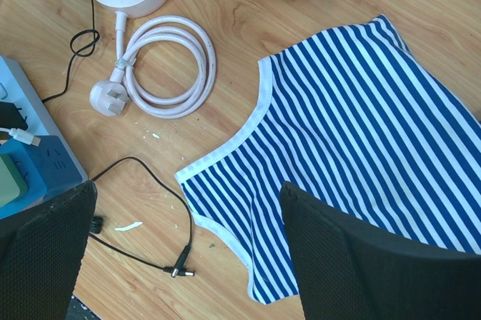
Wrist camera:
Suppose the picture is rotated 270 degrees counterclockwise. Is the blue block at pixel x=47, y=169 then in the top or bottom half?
top
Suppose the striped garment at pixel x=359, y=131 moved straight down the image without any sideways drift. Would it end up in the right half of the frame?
yes
